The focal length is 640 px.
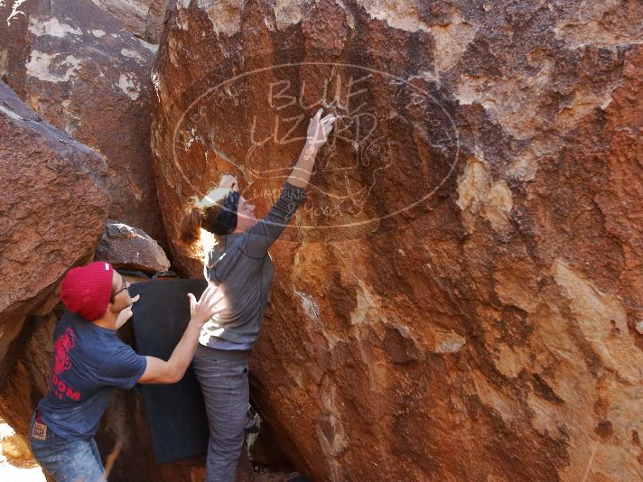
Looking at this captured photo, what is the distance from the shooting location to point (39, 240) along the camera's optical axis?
82.4 inches

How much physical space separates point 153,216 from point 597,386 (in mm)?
2174

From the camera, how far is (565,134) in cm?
181

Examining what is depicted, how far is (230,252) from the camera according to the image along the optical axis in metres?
2.11

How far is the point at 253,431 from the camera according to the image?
323 cm

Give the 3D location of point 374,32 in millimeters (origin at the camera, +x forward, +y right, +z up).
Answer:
(2074, 170, 670)

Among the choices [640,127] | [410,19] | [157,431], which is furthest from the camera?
[157,431]

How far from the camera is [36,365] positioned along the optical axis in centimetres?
259

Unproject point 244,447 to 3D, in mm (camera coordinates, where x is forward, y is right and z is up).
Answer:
(2982, -358, -957)

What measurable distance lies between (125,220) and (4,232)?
1.09 m

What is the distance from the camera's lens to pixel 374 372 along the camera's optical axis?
234cm

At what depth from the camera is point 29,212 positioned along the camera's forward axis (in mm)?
2053

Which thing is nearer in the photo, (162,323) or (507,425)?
(507,425)

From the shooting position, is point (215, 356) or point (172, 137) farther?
point (172, 137)

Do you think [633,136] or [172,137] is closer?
[633,136]

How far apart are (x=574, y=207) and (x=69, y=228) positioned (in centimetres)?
160

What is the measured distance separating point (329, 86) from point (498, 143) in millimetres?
619

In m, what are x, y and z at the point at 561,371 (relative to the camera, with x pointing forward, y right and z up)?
(1.93, 0.72, -0.39)

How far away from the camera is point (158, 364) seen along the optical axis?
1937 mm

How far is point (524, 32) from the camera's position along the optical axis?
6.11 ft

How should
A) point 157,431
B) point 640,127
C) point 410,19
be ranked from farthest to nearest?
point 157,431 → point 410,19 → point 640,127

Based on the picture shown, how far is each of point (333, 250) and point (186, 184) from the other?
84 centimetres

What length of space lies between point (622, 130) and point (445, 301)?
738 millimetres
